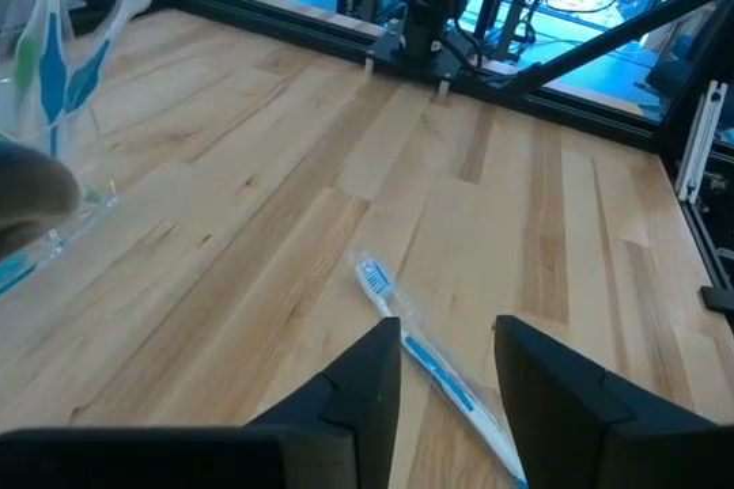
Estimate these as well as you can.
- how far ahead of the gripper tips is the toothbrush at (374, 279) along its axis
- About 0.190 m
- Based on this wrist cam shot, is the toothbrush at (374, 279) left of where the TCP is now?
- Yep
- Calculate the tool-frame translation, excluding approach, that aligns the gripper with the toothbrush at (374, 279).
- Left by 0.037 m; down by 0.072 m
